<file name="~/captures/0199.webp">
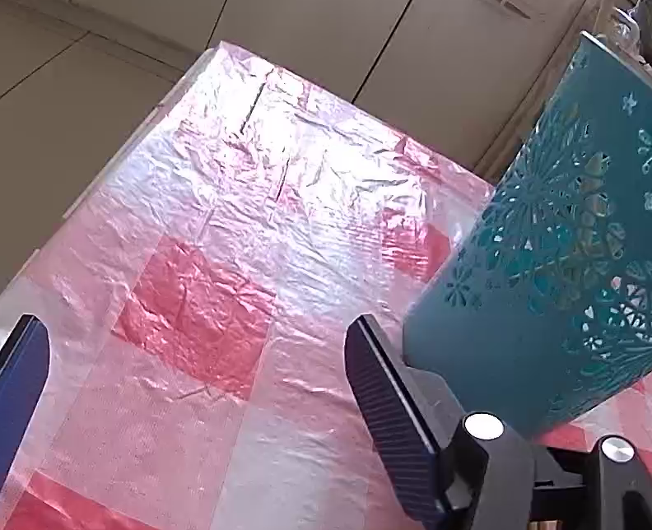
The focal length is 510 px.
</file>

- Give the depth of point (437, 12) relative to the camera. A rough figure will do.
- 994 mm
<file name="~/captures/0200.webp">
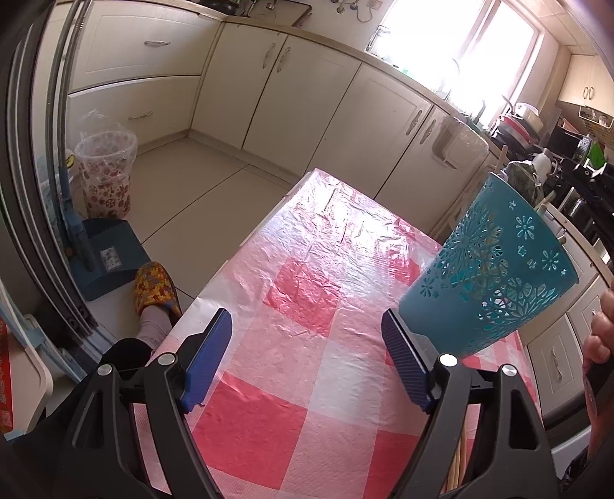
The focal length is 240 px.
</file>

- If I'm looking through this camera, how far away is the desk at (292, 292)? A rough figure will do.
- 175 mm
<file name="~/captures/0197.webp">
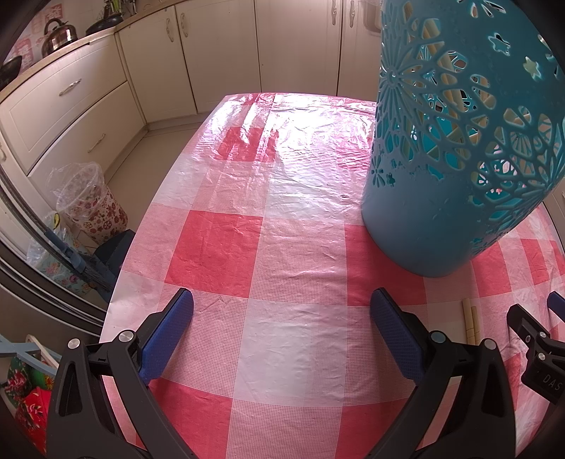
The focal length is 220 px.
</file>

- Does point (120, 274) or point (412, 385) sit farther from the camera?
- Point (120, 274)
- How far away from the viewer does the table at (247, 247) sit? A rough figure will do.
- 130 mm
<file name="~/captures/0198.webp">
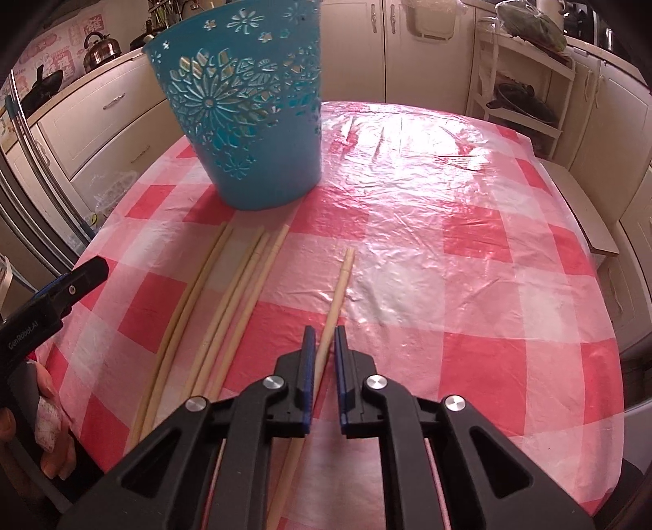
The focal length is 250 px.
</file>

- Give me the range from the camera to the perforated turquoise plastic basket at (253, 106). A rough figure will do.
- 118 mm
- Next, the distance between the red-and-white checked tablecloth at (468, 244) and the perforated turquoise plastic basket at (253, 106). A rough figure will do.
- 165 mm
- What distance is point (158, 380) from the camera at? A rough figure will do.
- 118 mm
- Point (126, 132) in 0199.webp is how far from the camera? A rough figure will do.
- 905 mm
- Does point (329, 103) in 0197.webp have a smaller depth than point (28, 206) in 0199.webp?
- Yes
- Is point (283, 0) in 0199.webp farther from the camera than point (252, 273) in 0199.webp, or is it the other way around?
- Point (283, 0) in 0199.webp
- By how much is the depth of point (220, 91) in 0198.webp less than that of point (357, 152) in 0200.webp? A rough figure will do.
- 909 mm
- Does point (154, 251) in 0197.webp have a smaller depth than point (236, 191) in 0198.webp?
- Yes
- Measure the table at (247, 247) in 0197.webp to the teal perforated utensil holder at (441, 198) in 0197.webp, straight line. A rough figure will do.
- 108 mm
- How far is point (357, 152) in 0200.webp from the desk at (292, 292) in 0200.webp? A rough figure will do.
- 998 mm
